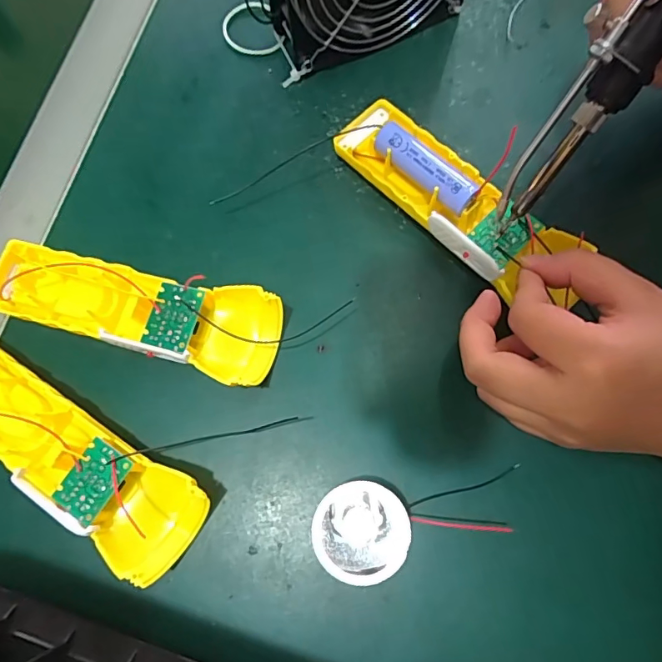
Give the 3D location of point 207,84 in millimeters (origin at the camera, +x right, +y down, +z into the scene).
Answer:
(-80, -159, 319)

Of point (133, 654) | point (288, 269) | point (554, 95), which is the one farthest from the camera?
point (554, 95)

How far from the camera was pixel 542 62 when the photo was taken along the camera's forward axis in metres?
0.313

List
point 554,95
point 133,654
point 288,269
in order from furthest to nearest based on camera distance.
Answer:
point 554,95
point 288,269
point 133,654

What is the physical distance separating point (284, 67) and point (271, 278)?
0.146 m

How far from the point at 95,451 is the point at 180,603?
0.285 ft

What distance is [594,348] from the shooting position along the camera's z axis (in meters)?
0.185

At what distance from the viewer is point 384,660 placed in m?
0.218

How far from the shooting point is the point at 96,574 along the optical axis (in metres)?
0.233

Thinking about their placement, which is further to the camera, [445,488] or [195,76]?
[195,76]

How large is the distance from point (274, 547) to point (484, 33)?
34.4 cm

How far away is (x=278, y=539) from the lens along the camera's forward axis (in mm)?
238

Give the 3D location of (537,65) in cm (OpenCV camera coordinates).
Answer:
(13.3, -16.9, 31.3)

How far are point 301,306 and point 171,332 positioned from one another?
0.074 m

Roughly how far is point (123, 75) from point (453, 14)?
0.221 metres

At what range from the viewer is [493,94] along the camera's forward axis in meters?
0.310

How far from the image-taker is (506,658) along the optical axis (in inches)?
8.68

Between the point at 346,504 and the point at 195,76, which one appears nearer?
the point at 346,504

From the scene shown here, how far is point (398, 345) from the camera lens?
0.267 m

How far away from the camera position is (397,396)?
0.260 meters

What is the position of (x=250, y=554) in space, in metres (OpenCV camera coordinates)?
(-0.041, 0.117, 0.236)

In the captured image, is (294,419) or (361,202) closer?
(294,419)

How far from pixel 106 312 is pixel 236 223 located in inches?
3.60
